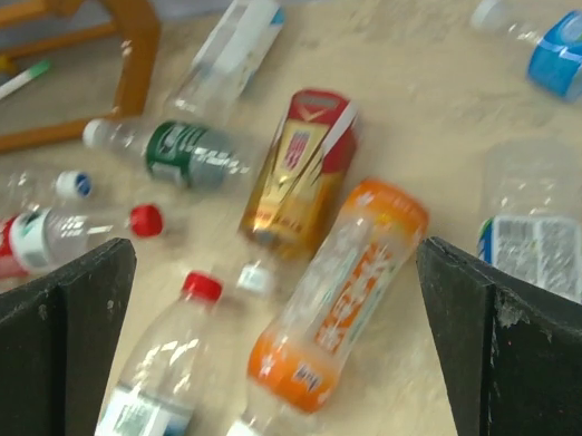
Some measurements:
Q: What distance along the pointing axis separates the jaws from the orange bottle? In mm, please.
A: 75 millimeters
Q: left or right to line up w/ the orange bottle?
A: right
